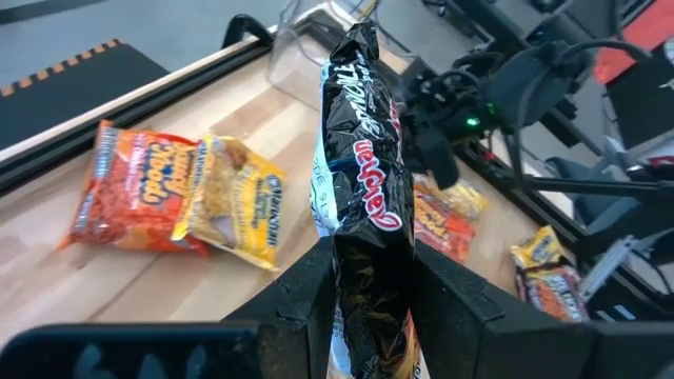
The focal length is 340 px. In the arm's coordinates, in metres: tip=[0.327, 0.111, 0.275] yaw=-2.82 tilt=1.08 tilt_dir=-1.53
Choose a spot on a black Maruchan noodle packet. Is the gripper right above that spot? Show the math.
Black Maruchan noodle packet: pixel (361, 179)
Going straight down, the gripper lands at: (371, 252)
Error right in the picture ≈ -0.013 m
Error up in the picture ≈ 0.013 m
Picture right, in the arm's axes = (cos(yaw), sin(yaw)) = (cos(-2.82), sin(-2.82)) = (-0.949, -0.316)
Picture up, in the arm's axes = (-sin(yaw), cos(yaw)) = (0.316, -0.949)
Move = error right × picture right + error up × picture up = -0.013 × (-0.949, -0.316) + 0.013 × (0.316, -0.949) = (0.016, -0.008) m
Target = tip + move = (0.327, 0.111) + (0.016, -0.008) = (0.343, 0.103) m
Distance to move = √(0.016² + (-0.008)²) = 0.018 m
Lined up (within 0.02 m)? 0.018 < 0.02, so yes
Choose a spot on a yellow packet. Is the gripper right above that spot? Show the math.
Yellow packet: pixel (230, 211)
Going straight down, the gripper lands at: (371, 252)
Error right in the picture ≈ -0.025 m
Error up in the picture ≈ 0.146 m
Picture right, in the arm's axes = (cos(yaw), sin(yaw)) = (cos(-2.82), sin(-2.82)) = (-0.949, -0.316)
Picture up, in the arm's axes = (-sin(yaw), cos(yaw)) = (0.316, -0.949)
Move = error right × picture right + error up × picture up = -0.025 × (-0.949, -0.316) + 0.146 × (0.316, -0.949) = (0.070, -0.131) m
Target = tip + move = (0.327, 0.111) + (0.070, -0.131) = (0.397, -0.020) m
Distance to move = √(0.070² + (-0.131)²) = 0.149 m
Lined up (within 0.02 m)? 0.149 ≥ 0.02, so no
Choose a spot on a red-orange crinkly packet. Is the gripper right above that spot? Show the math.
Red-orange crinkly packet: pixel (127, 214)
Going straight down, the gripper lands at: (371, 252)
Error right in the picture ≈ -0.112 m
Error up in the picture ≈ 0.124 m
Picture right, in the arm's axes = (cos(yaw), sin(yaw)) = (cos(-2.82), sin(-2.82)) = (-0.949, -0.316)
Picture up, in the arm's axes = (-sin(yaw), cos(yaw)) = (0.316, -0.949)
Move = error right × picture right + error up × picture up = -0.112 × (-0.949, -0.316) + 0.124 × (0.316, -0.949) = (0.145, -0.082) m
Target = tip + move = (0.327, 0.111) + (0.145, -0.082) = (0.472, 0.029) m
Distance to move = √(0.145² + (-0.082)²) = 0.167 m
Lined up (within 0.02 m)? 0.167 ≥ 0.02, so no
